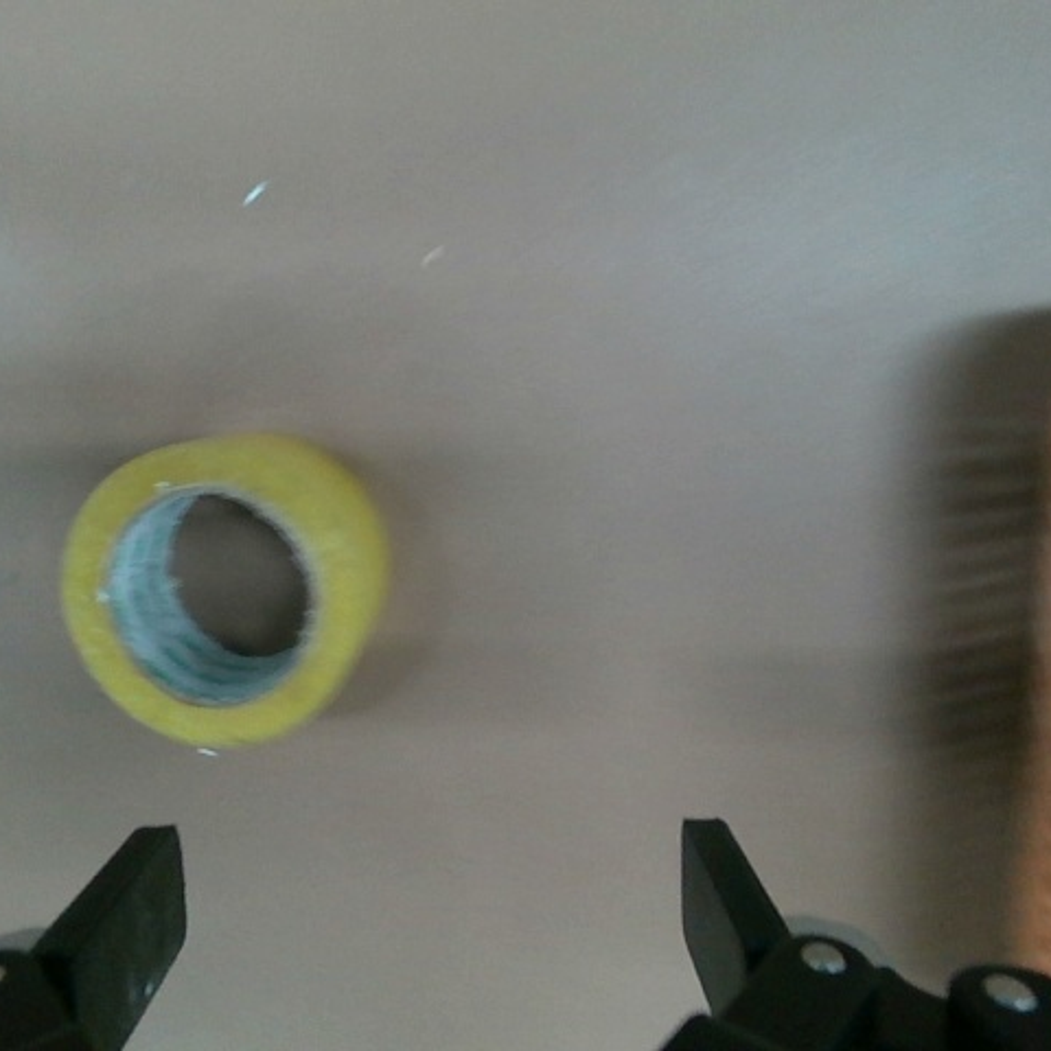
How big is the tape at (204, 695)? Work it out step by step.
Real span ≈ 11.0 cm
Edges: (64, 591), (384, 591)
Span in pixels = 384 - 64 = 320 px
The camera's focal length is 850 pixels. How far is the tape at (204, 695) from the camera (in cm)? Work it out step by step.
Depth = focal length * real span / span in pixels = 850 * 11.0 / 320 = 29.2 cm
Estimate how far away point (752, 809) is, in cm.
32.6
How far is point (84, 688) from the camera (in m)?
0.340
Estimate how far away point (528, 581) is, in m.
0.319
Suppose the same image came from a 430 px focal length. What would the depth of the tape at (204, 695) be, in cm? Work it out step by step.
Depth = focal length * real span / span in pixels = 430 * 11.0 / 320 = 14.8 cm
